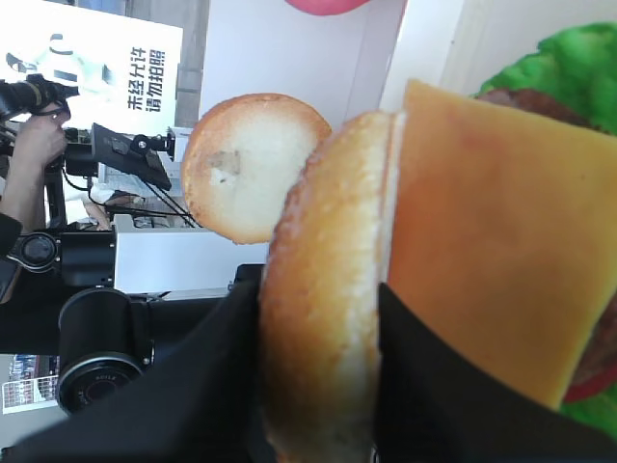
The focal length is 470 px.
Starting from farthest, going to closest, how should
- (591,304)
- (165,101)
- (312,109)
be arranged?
1. (165,101)
2. (312,109)
3. (591,304)

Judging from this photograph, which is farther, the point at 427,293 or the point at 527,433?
the point at 427,293

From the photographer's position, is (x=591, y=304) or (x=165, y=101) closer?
(x=591, y=304)

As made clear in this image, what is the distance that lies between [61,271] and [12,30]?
1993 mm

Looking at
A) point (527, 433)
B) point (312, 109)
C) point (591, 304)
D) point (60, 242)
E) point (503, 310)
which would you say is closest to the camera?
point (527, 433)

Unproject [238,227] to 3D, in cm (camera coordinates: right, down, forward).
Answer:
(-4.4, 0.6, 28.2)

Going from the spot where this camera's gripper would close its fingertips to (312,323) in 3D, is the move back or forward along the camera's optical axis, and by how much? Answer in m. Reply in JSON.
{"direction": "back", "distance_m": 0.044}

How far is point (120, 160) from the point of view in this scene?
1057mm

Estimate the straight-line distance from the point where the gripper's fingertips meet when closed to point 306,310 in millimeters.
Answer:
44

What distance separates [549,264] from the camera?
115 millimetres

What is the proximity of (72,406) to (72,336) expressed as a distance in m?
0.053

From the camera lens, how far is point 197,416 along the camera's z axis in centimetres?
6.2

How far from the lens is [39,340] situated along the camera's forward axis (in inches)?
45.71

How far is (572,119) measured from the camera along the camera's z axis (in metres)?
0.129

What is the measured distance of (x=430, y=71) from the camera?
0.223 m

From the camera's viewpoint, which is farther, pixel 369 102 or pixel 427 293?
pixel 369 102

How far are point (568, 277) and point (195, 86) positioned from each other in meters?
2.903

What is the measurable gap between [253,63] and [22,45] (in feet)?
7.875

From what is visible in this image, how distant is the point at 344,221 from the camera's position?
0.079m

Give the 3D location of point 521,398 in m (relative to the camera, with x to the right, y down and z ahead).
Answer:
(0.030, 0.026, 0.069)

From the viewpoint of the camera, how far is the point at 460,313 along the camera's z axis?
0.461 ft

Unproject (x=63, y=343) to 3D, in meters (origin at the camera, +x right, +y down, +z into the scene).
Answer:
(-0.195, 0.100, 0.373)

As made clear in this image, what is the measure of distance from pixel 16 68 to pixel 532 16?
8.985 ft

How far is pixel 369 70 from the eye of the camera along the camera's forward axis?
235 millimetres

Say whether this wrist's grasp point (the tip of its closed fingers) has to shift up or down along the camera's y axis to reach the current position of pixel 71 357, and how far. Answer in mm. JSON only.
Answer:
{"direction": "down", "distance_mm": 79}

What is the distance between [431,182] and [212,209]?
0.507ft

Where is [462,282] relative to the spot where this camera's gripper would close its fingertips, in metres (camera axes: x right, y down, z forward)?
(0.045, -0.006, 0.017)
